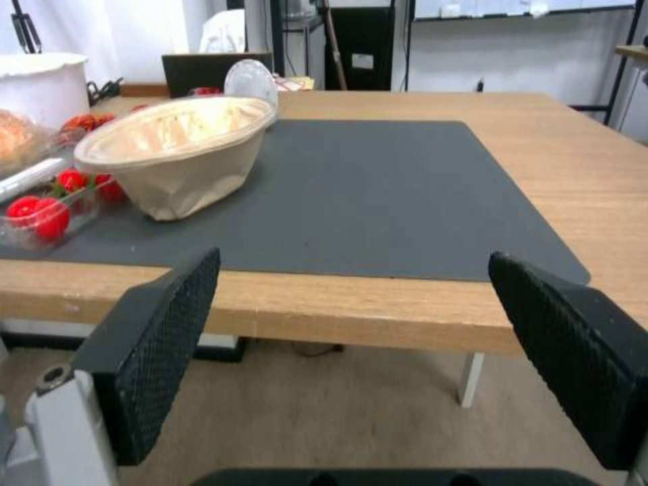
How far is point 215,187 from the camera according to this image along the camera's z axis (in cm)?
33.8

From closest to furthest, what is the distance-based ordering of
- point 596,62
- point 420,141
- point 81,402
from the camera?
point 81,402 < point 420,141 < point 596,62

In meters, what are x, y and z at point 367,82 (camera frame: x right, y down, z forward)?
(0.336, -0.987, 2.625)

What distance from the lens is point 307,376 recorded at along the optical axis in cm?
113.6

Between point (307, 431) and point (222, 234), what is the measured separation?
81.3 cm

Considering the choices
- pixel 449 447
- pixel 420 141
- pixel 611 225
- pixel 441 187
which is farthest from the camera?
pixel 449 447

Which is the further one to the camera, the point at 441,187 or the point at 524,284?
the point at 441,187

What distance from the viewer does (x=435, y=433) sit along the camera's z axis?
97.9 cm

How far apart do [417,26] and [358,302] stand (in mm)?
2750

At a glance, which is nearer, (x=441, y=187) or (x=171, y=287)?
(x=171, y=287)

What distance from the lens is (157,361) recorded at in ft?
0.240

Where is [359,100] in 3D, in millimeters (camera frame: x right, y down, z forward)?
(75, -242, 724)

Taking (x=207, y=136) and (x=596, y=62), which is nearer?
(x=207, y=136)

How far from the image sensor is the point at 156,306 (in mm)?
76

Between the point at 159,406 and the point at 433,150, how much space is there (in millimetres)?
442

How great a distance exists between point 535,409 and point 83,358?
124.9cm

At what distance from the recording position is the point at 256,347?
1229 millimetres

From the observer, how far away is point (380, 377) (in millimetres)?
1129

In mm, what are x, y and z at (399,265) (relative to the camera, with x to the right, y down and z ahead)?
(59, 12, 261)

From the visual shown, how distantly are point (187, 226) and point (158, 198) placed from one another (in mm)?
34

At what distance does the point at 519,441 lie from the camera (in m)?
0.952

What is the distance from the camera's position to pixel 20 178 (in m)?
0.389

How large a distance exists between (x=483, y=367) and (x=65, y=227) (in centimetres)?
121.1
